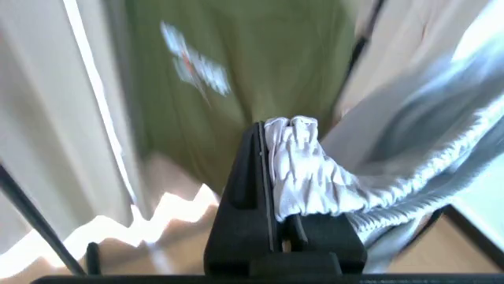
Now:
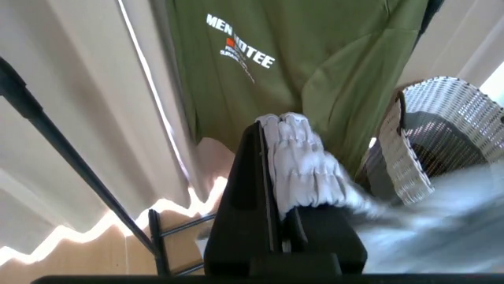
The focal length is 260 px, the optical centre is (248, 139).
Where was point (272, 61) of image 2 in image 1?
[227, 85]
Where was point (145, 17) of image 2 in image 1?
[100, 31]
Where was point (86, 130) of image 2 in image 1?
[15, 142]
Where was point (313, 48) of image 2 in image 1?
[265, 77]
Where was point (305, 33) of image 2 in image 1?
[258, 64]
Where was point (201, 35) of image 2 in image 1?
[158, 55]
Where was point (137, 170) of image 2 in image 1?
[73, 189]
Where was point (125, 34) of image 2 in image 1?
[76, 44]
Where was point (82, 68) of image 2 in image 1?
[19, 74]
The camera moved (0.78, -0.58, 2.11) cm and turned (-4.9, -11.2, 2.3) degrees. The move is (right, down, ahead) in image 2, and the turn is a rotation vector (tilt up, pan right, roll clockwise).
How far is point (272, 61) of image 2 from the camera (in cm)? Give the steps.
Same point in image 1: (227, 85)
Lens distortion: small
Without the rotation = (227, 85) rotated by (4.9, 11.2, -2.3) degrees = (275, 61)
Disparity in x = 275 - 272 = 3 px, too small to triangulate
Depth ≈ 41.7 cm
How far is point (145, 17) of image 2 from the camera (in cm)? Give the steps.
Same point in image 1: (100, 31)
Lens distortion: small
Without the rotation = (100, 31) rotated by (4.9, 11.2, -2.3) degrees = (153, 20)
Disparity in x = 153 - 145 = 8 px, too small to triangulate
Depth ≈ 48.2 cm
